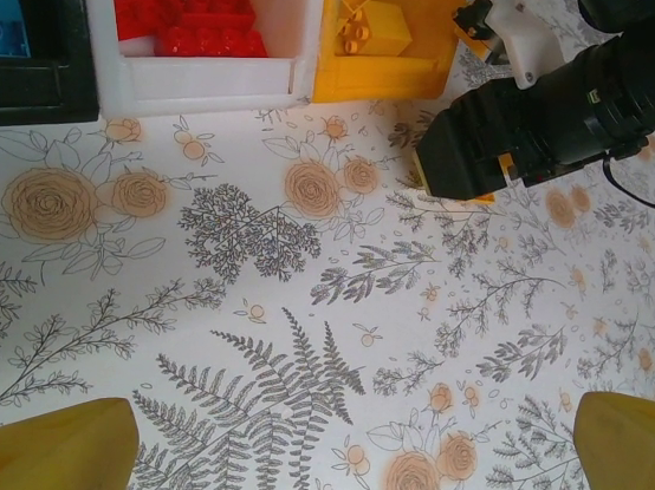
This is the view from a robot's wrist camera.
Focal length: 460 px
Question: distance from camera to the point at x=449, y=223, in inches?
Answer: 14.0

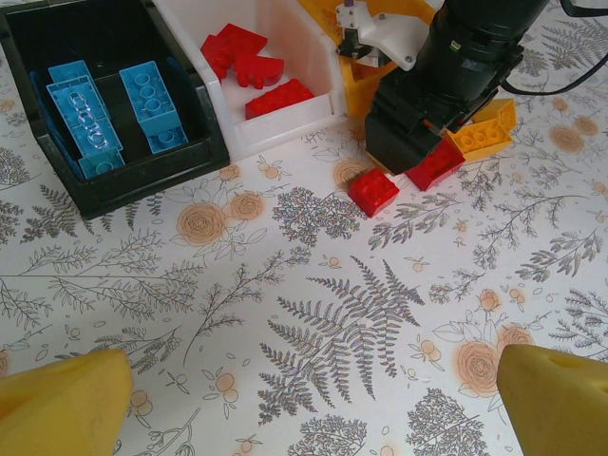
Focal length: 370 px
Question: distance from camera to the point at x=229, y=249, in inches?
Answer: 12.1

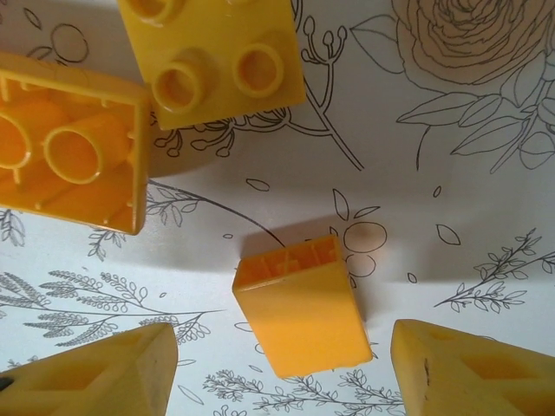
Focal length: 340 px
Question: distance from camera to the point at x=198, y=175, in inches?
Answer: 3.8

